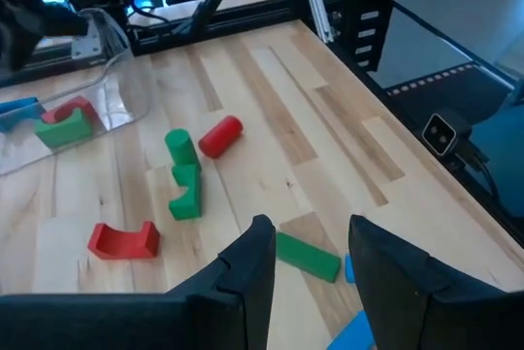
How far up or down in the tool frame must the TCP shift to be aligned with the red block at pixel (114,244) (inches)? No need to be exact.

down 5

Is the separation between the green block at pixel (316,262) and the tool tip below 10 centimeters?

no

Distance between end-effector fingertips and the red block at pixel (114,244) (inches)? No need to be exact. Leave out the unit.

12

